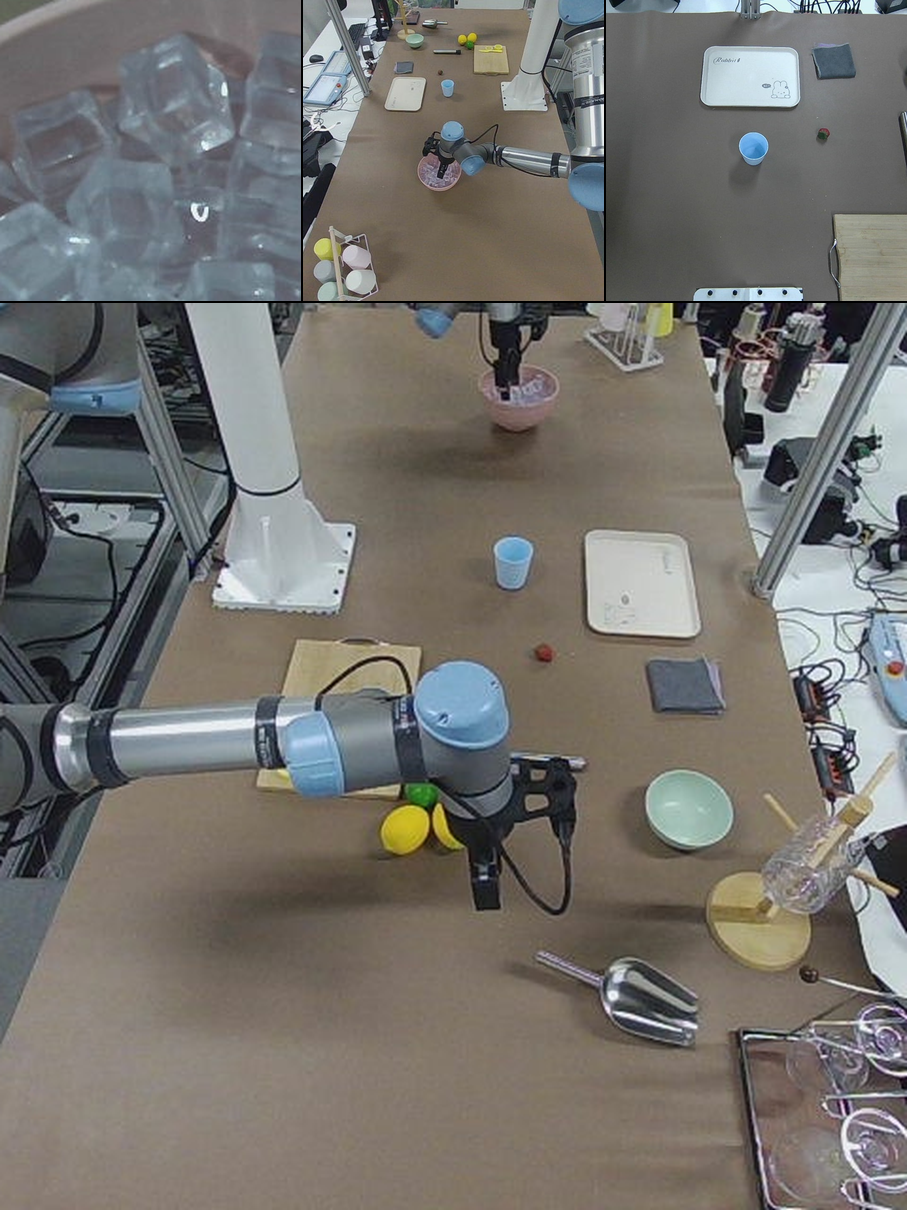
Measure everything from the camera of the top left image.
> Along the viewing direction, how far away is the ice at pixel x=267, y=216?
173 millimetres
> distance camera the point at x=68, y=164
175 millimetres
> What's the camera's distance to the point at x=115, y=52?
162 millimetres
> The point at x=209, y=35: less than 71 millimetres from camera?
No
